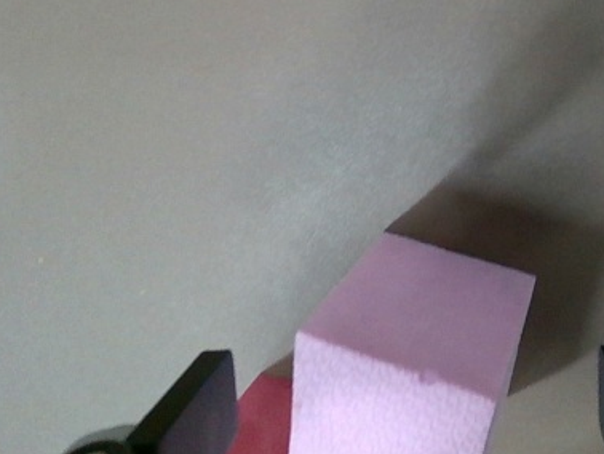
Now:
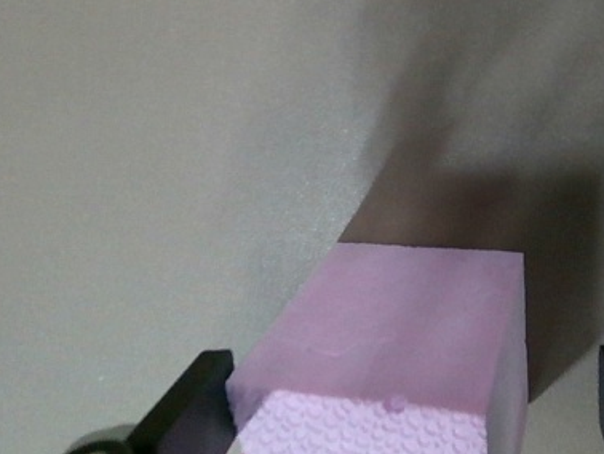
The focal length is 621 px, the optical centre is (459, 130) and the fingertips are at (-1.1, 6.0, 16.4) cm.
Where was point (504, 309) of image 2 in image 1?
[517, 320]
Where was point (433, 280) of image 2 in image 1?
[463, 283]
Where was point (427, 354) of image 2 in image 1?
[456, 341]
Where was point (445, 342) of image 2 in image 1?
[470, 335]
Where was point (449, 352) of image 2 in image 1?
[473, 343]
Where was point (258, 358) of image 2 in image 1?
[319, 318]
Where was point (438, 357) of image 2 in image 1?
[465, 346]
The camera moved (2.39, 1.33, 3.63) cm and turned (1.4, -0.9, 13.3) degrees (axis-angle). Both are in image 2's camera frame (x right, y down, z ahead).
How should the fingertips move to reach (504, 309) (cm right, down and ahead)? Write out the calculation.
In image 1: (517, 320)
Lens distortion: small
Corrected for the turn = (517, 320) rotated by (-1.4, 0.9, -13.3) degrees = (572, 317)
Shift in x = 572 - 504 = 68 px
Pixels from centre = 572 - 459 = 113 px
Depth = (focal length * move right - pixels from centre * move ahead) / shift = (621 * 2.39 - 113 * 3.63) / 68 = (1484.19 - 410.19) / 68 = 1074 / 68 = 15.8 cm
Right of the camera = (x - centre x) * depth / focal length = (504 - 459) * 15.8 / 621 = 1.1 cm
Down from the camera = (y - centre y) * depth / focal length = (309 - 130) * 15.8 / 621 = 4.6 cm
Offset = (right, down, depth) - fingertips = (1.1, 4.6, 15.8) - (-1.1, 6.0, 16.4) = (2.2, -1.4, -0.6) cm
Would closing now pinch that exact spot? maybe
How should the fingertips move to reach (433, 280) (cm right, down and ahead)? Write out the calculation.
In image 1: (463, 283)
Lens distortion: small
Corrected for the turn = (463, 283) rotated by (-1.4, 0.9, -13.3) degrees = (510, 293)
Shift in x = 510 - 433 = 77 px
Pixels from centre = 510 - 459 = 51 px
Depth = (focal length * move right - pixels from centre * move ahead) / shift = (621 * 2.39 - 51 * 3.63) / 77 = (1484.19 - 185.13) / 77 = 1299.06 / 77 = 16.9 cm
Right of the camera = (x - centre x) * depth / focal length = (433 - 459) * 16.9 / 621 = -0.7 cm
Down from the camera = (y - centre y) * depth / focal length = (280 - 130) * 16.9 / 621 = 4.1 cm
Offset = (right, down, depth) - fingertips = (-0.7, 4.1, 16.9) - (-1.1, 6.0, 16.4) = (0.4, -1.9, 0.5) cm
Would closing now pinch that exact spot? maybe
